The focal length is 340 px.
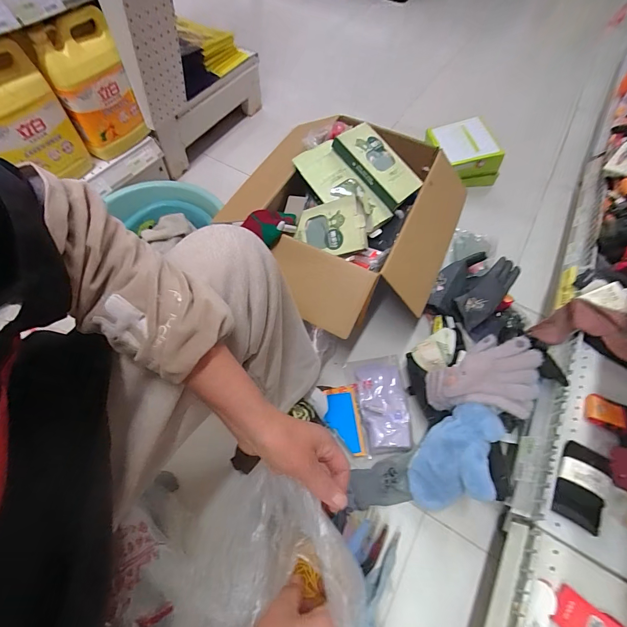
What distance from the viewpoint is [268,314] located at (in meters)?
0.412

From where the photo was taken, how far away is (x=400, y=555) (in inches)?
24.97

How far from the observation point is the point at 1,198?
0.646ft

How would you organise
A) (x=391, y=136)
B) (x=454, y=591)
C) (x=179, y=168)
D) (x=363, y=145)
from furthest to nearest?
1. (x=179, y=168)
2. (x=391, y=136)
3. (x=363, y=145)
4. (x=454, y=591)

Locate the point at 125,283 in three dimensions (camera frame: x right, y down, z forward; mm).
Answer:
(-159, -26, 287)

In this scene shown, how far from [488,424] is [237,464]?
1.491 feet

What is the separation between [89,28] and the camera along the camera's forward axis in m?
0.699

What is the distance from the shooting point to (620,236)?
2.494ft

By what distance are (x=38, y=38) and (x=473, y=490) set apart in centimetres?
114.8

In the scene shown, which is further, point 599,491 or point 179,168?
point 179,168

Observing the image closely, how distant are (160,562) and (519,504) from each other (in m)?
0.576

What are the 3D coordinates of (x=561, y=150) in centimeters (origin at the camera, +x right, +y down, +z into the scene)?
(96.5, -63.4, 131.7)

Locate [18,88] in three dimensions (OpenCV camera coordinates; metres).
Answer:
(-0.571, -0.437, 0.657)

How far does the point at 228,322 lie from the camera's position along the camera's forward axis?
1.072 ft

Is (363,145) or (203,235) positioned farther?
(363,145)

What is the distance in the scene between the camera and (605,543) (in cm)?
54.9

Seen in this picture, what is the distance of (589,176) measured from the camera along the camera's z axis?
1081 millimetres

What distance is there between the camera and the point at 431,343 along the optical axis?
2.324 feet

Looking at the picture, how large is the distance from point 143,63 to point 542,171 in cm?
132.6

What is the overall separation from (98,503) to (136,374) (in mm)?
121

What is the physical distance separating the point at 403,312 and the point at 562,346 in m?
0.342

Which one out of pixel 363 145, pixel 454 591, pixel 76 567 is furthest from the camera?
pixel 363 145

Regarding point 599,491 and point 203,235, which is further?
point 599,491
